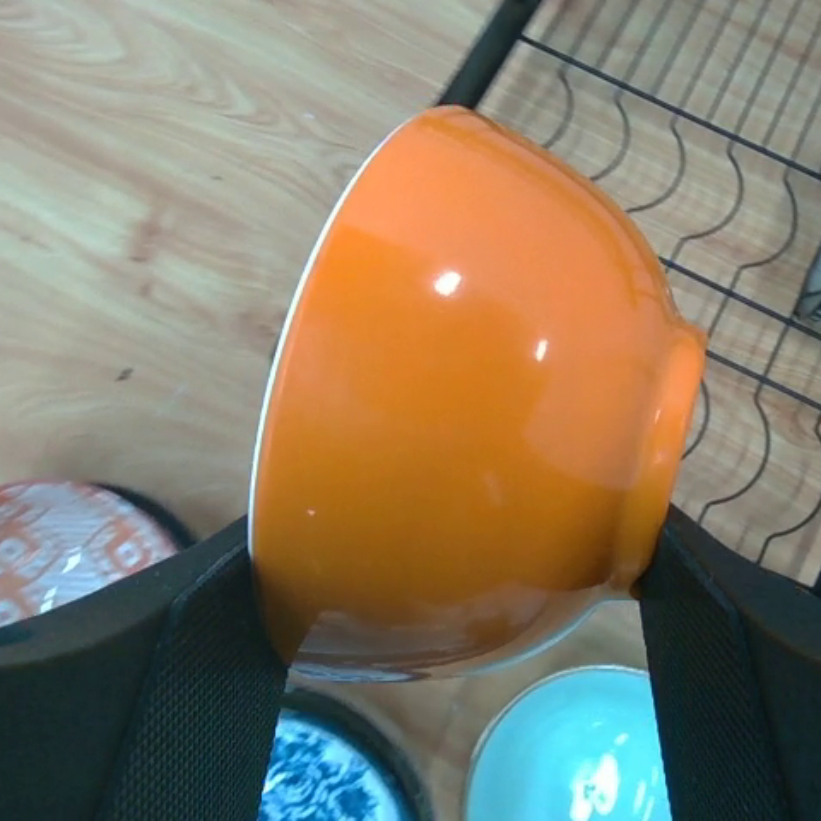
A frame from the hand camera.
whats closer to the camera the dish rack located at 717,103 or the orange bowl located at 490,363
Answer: orange bowl
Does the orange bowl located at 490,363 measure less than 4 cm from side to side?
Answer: no
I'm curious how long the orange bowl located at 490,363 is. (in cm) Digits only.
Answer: 9.1
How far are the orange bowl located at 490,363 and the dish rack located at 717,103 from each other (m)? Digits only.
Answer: 0.411
